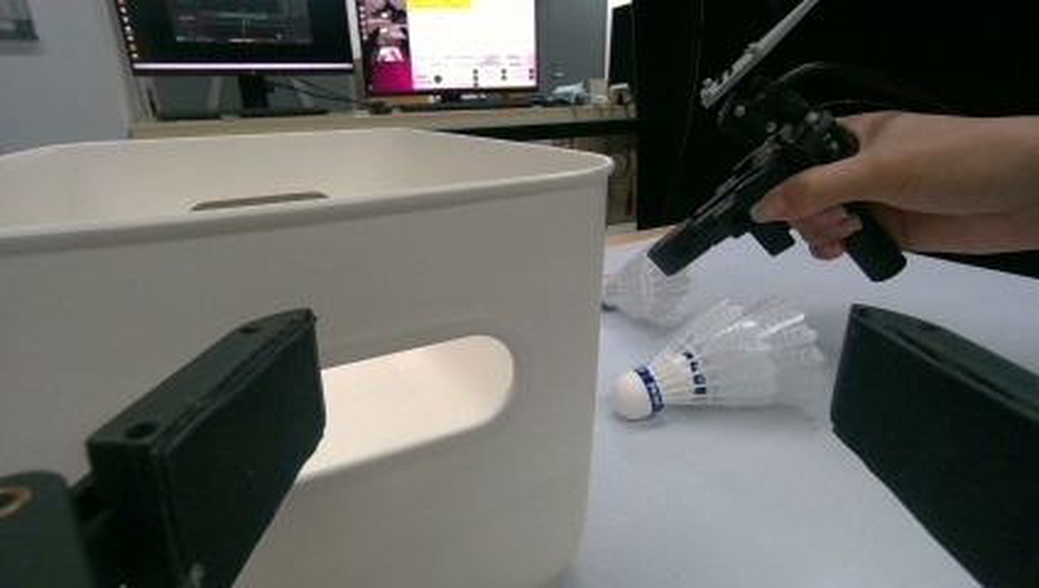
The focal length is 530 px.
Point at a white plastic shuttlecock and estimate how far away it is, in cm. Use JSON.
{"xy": [716, 368], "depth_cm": 28.0}
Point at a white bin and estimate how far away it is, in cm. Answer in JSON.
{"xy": [442, 258], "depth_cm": 12.3}
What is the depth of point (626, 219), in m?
1.791
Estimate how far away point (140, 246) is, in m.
0.094
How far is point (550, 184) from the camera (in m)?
0.133
